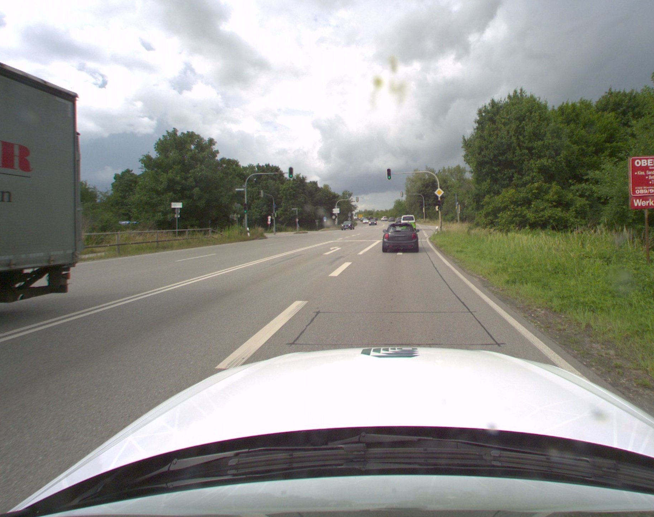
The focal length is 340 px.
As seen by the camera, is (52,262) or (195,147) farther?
(195,147)

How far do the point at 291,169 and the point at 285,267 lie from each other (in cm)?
2026

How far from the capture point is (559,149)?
20806mm

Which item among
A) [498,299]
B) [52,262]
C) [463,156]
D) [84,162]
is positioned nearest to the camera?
[498,299]

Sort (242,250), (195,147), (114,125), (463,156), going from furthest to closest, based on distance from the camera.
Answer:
(195,147) → (463,156) → (242,250) → (114,125)

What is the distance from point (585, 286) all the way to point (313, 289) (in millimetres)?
5575

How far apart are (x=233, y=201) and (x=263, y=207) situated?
3551 centimetres

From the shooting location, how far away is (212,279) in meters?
10.1

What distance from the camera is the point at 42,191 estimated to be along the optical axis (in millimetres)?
6525

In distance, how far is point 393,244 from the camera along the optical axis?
1528cm

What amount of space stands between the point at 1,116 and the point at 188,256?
1165 centimetres

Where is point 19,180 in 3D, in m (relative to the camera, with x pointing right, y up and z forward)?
(-4.73, 1.27, 6.21)

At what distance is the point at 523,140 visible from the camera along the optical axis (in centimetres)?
2094

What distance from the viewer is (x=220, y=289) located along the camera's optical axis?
845cm

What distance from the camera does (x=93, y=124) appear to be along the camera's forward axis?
24.1 ft

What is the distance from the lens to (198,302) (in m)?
7.26

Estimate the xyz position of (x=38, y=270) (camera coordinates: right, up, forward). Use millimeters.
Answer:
(-5207, -146, 7452)

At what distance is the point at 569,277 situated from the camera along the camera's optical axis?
7.15m

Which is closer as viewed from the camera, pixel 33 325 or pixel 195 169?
pixel 33 325

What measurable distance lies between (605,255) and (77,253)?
1169 centimetres

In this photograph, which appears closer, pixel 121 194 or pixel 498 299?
pixel 498 299

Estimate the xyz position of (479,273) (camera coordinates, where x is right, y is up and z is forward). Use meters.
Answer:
(4.22, -0.43, 9.06)

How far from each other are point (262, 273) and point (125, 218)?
144 inches
